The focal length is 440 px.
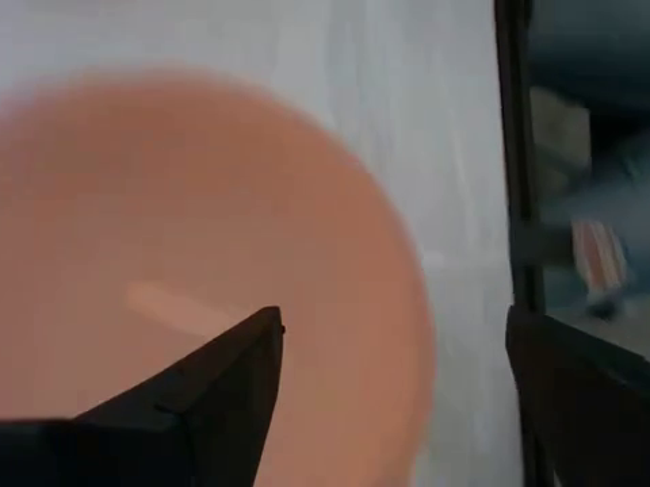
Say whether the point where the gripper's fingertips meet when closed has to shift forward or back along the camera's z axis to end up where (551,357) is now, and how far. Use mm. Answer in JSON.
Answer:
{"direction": "back", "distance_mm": 28}

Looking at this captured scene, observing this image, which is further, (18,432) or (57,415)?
(57,415)

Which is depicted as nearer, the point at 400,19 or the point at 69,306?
the point at 69,306

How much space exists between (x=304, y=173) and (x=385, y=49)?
9.1 cm

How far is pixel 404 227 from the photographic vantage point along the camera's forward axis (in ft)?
0.843

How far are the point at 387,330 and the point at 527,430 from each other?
0.361ft

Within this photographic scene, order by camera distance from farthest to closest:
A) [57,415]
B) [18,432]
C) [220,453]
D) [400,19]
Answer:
[400,19] > [57,415] > [220,453] > [18,432]

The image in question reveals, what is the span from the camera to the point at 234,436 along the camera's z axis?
0.246 ft

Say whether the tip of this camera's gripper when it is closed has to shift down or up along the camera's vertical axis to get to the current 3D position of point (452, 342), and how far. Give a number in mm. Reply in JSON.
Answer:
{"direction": "down", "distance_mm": 39}

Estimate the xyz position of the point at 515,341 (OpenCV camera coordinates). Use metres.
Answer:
(0.043, 0.022, 0.095)

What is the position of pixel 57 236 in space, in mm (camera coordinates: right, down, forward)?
(-135, -4, 233)

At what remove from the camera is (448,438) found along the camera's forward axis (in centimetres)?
25.3

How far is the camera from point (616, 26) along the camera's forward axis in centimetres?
46.9

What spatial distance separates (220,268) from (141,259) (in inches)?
1.57

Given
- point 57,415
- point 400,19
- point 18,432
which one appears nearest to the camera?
point 18,432

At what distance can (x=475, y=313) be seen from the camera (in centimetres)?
26.0

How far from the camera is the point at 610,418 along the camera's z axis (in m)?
0.064

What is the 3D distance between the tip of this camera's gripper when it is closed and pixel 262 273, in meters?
0.147

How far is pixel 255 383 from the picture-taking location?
0.274 feet

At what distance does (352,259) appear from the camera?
25.2 centimetres

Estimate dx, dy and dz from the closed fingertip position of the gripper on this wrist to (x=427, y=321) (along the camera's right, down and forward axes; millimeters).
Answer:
(41, 26, 148)

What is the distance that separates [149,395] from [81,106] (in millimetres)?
223

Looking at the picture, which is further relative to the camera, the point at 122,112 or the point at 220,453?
the point at 122,112

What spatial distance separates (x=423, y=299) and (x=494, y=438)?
0.097 metres

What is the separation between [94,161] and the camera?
0.237 metres

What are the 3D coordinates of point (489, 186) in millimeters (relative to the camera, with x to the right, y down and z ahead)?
(102, -36, 265)

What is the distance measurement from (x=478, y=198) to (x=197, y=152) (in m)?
0.166
